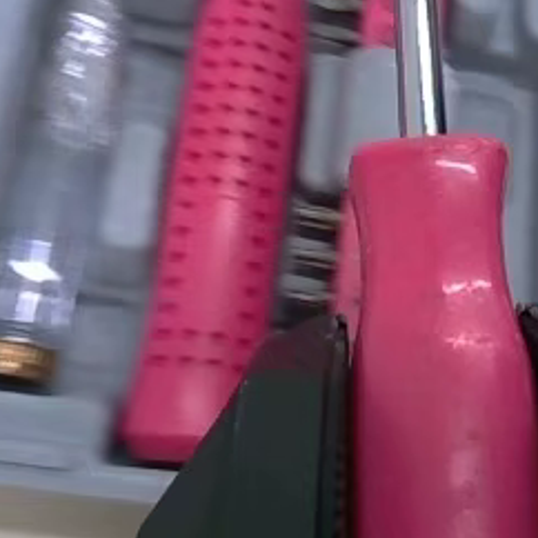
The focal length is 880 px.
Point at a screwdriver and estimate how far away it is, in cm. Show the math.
Pixel: (241, 118)
Opposite edges: (186, 86), (299, 107)
Size in pixels = √((299 − 186)² + (107 − 86)²) = 115 px
Actual size ≈ 2.1 cm
Depth = focal length × actual size / size in pixels = 880 × 2.1 / 115 = 16.1 cm
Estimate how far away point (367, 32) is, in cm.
17.1
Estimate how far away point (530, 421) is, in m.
0.082
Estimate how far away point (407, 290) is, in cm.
8.9
